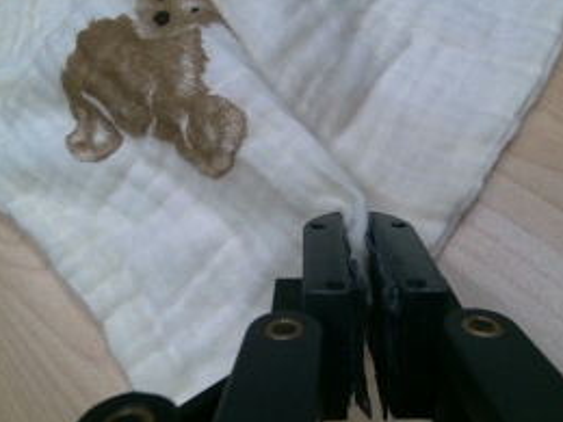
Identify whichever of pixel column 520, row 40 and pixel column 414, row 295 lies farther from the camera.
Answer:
Pixel column 520, row 40.
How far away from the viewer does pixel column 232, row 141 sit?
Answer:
About 11.7 centimeters.
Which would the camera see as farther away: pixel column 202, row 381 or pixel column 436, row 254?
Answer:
Pixel column 436, row 254.
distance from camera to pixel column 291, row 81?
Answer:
About 14.2 centimeters.
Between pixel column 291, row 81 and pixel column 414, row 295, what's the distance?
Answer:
About 9.0 centimeters.
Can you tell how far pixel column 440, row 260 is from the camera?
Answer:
About 12.4 centimeters.
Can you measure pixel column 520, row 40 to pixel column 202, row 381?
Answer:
About 14.1 centimeters.
